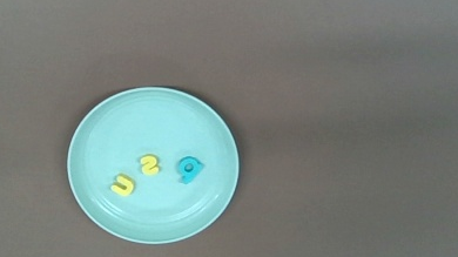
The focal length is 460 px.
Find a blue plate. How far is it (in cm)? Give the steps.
Position in the image: (152, 156)
Edges: (68, 165), (237, 165)
Span in the image = 237 - 68 = 169 px
Real span ≈ 19.6 cm
Distance from the camera = focal length * real span / span in the image = 460 * 19.6 / 169 = 53.3 cm
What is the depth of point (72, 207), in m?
0.569
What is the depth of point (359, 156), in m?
0.546
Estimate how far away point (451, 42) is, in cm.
50.5
